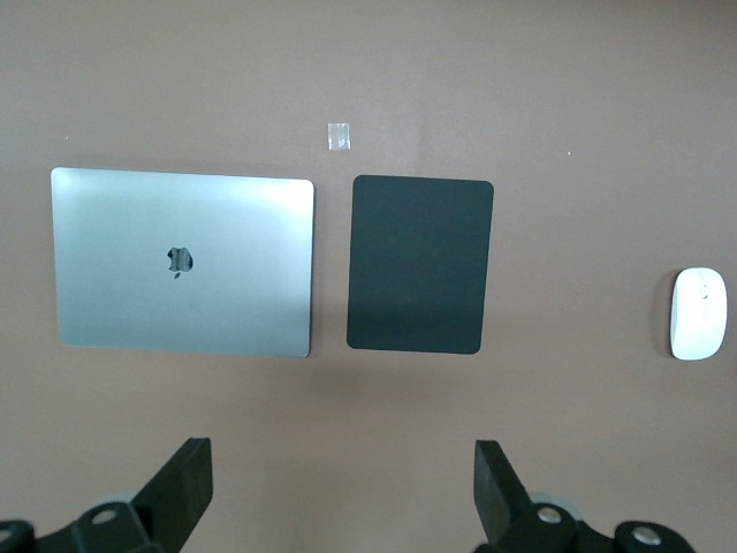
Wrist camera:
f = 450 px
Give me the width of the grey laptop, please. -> 0.209 m.
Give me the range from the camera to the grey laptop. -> 0.523 m.
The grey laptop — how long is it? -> 0.304 m.
